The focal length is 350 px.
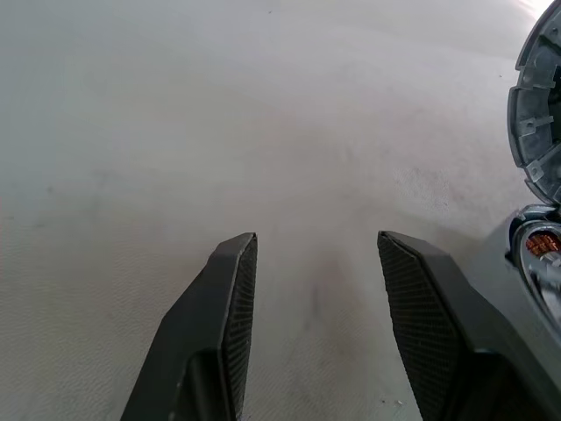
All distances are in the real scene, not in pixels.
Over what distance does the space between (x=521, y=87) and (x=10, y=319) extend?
6.58 inches

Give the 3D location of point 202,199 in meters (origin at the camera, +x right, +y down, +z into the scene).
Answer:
(-0.028, -0.005, 0.125)

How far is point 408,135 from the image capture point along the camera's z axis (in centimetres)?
17.6

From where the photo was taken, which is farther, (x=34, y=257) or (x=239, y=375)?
(x=34, y=257)

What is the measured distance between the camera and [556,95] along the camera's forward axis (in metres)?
0.110

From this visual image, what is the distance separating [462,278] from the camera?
0.225 feet

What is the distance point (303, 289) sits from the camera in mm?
106

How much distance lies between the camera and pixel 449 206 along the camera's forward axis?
15.1 centimetres

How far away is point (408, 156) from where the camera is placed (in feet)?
0.546

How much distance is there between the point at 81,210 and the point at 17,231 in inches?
0.74

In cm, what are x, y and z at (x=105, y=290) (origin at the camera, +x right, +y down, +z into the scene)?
(-5.0, 2.3, 9.9)

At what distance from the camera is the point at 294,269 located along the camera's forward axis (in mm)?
111

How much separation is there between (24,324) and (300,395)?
2.91 inches

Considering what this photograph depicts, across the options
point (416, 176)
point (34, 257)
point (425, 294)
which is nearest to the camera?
point (425, 294)

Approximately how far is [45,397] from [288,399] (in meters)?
0.058

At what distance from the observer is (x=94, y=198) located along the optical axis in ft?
0.386

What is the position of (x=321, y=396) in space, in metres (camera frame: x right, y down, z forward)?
(0.011, 0.048, 0.089)

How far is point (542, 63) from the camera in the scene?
0.109 m

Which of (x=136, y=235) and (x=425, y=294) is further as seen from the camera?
(x=136, y=235)

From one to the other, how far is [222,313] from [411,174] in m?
0.125

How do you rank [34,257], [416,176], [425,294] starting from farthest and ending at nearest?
[416,176] → [34,257] → [425,294]

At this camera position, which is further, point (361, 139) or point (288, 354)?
point (361, 139)

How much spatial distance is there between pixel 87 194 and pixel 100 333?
5.1 cm
